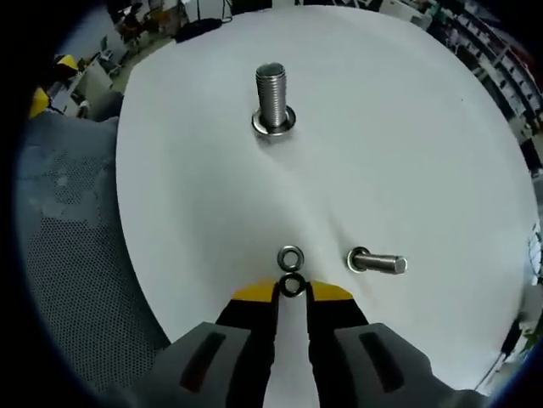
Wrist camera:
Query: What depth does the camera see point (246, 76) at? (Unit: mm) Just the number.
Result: 172
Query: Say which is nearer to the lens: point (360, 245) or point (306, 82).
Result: point (360, 245)
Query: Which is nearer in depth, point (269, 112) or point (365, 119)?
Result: point (269, 112)
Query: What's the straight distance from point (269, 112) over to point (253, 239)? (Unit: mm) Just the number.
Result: 93
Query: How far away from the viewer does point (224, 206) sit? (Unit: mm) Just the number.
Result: 135
